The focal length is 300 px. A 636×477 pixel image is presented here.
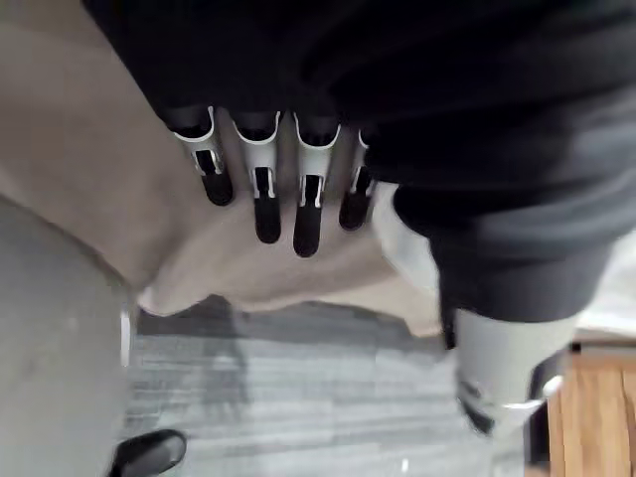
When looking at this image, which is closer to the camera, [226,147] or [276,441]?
[226,147]

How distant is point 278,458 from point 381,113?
0.786 meters

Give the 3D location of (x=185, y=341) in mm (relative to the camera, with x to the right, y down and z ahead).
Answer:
(-266, 178, 570)

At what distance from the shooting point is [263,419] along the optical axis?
0.643 meters

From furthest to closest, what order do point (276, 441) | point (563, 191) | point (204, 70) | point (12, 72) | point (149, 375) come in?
point (276, 441) → point (149, 375) → point (12, 72) → point (204, 70) → point (563, 191)

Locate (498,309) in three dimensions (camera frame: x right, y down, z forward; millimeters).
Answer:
(37, 13, 64)

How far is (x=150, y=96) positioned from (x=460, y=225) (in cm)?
9.0

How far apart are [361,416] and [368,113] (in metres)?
0.851

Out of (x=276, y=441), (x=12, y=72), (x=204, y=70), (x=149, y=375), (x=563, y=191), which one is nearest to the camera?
(x=563, y=191)

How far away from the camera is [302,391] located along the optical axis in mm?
693

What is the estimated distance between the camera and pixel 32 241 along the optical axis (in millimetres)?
137

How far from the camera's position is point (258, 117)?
9.8 cm

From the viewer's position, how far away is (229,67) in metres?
0.071

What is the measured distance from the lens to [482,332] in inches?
2.77

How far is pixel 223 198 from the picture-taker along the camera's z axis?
0.448 feet

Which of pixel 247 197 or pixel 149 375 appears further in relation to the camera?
pixel 149 375

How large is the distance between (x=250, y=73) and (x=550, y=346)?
3.56 inches

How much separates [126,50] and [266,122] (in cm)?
4.2

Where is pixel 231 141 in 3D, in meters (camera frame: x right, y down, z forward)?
(-0.040, -0.045, 0.127)

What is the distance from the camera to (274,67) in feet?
0.219

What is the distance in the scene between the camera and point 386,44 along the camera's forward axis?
49 mm

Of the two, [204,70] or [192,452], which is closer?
[204,70]

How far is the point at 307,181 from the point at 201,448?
2.139 feet
